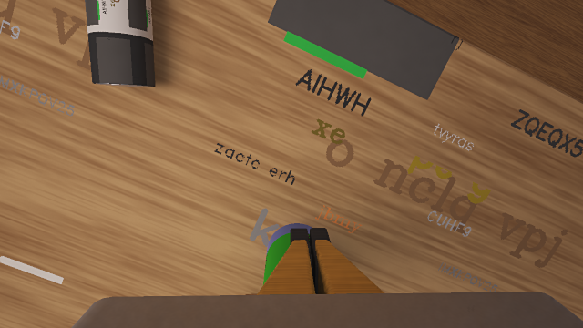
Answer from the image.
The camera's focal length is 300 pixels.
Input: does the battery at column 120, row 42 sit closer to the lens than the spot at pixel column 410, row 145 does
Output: yes
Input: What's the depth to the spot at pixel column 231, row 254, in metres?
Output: 0.222 metres
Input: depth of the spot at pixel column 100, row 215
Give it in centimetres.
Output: 21.3 centimetres
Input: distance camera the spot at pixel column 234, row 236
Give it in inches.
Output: 8.6 inches
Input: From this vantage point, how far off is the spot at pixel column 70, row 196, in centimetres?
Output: 21.0 centimetres
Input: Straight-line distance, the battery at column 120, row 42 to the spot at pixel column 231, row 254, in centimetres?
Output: 15.3 centimetres
